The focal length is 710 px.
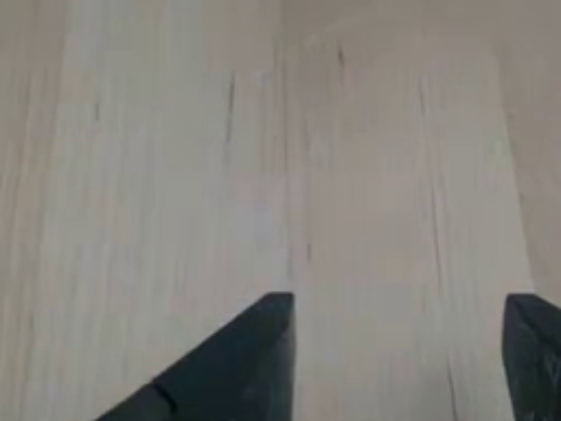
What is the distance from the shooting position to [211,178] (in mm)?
147

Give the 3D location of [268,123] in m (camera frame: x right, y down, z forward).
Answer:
(-0.002, -0.018, 0.152)

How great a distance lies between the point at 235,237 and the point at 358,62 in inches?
1.95

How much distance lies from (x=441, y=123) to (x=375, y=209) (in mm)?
25

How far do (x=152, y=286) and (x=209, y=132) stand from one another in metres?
0.035

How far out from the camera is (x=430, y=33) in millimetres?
161

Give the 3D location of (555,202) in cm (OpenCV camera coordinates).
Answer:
(5.7, -0.2, 14.2)

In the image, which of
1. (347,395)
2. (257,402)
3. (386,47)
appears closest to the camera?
(257,402)

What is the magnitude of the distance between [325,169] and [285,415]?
0.063m

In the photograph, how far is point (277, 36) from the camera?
16.2 cm

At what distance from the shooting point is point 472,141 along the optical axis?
0.488 ft

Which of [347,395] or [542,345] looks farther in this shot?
[347,395]

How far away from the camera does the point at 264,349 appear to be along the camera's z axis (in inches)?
3.33

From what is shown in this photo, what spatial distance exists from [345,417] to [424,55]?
0.081 meters

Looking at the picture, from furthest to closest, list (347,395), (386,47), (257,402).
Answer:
1. (386,47)
2. (347,395)
3. (257,402)

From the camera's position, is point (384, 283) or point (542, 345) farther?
point (384, 283)

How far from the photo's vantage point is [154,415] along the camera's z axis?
69mm

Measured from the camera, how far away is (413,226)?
0.141 metres

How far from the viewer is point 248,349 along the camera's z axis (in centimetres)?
8.5

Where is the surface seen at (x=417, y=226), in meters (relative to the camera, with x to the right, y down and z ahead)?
(0.028, 0.003, 0.141)

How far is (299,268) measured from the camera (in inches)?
5.43

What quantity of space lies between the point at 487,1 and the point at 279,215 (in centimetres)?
7.4
